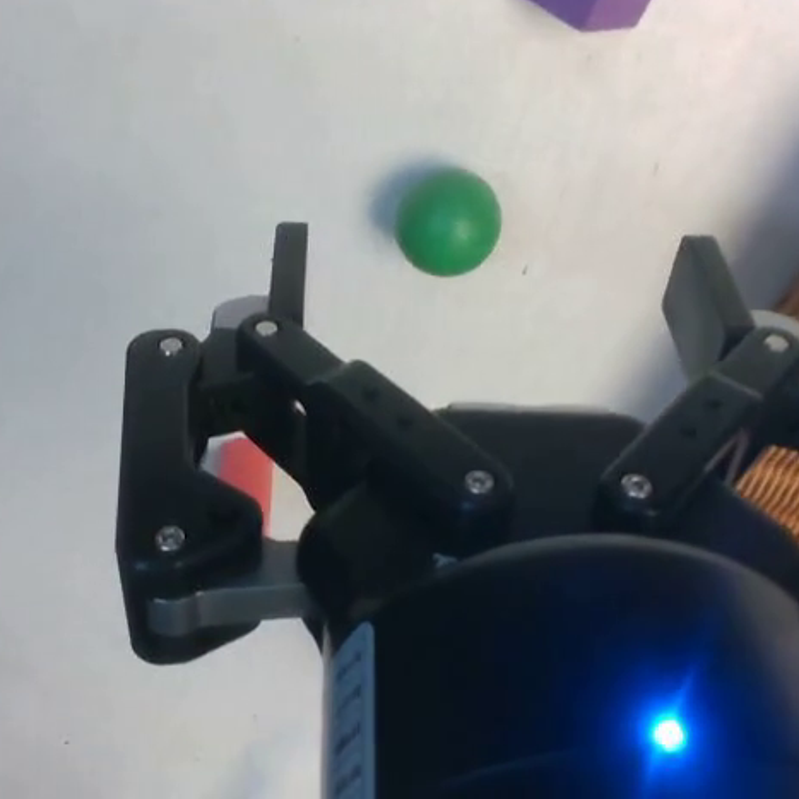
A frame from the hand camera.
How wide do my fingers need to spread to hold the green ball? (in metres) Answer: Just about 0.042 m.
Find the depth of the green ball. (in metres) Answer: That's 0.412 m.
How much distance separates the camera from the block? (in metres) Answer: Looks like 0.367 m.
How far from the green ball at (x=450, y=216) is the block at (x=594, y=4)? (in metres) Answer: Looks like 0.091 m.
